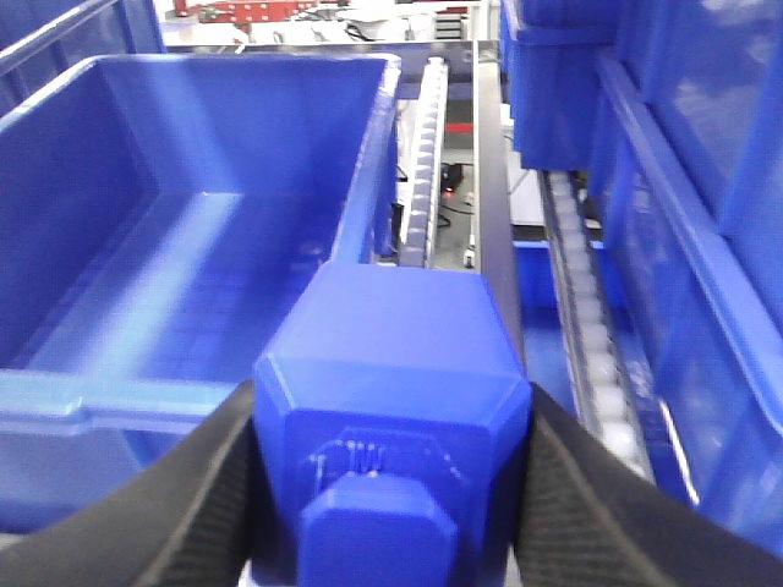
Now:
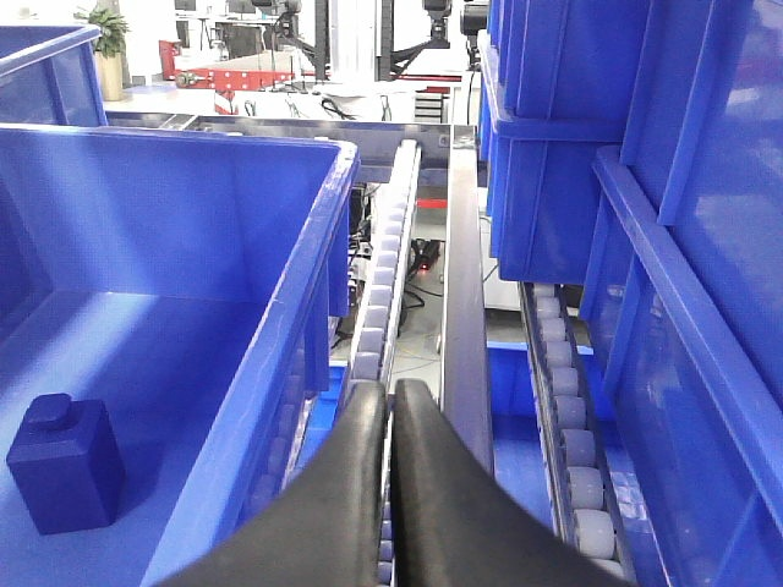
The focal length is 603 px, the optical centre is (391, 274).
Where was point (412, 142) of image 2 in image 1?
[439, 59]
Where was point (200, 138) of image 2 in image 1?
[273, 58]
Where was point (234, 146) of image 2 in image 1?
[301, 63]
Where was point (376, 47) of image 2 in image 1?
out of view
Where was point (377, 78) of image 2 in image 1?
[397, 2]
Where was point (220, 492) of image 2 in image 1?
[353, 262]
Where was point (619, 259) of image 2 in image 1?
[616, 144]
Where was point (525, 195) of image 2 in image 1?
[541, 93]
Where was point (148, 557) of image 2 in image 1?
hidden
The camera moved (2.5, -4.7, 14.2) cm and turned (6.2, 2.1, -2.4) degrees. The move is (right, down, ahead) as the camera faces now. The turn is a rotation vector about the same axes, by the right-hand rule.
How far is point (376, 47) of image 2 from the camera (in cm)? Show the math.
Match in image 1: out of view, so can't triangulate
Estimated depth ≈ 221.0 cm
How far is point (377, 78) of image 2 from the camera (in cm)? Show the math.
Match in image 1: (397, 2)
Lens distortion: small
With the camera's turn undone = (397, 2) rotated by (-6.2, -2.1, 2.4) degrees = (385, 77)
Disparity in x = 385 - 377 = 8 px, too small to triangulate
Estimated depth ≈ 225.1 cm
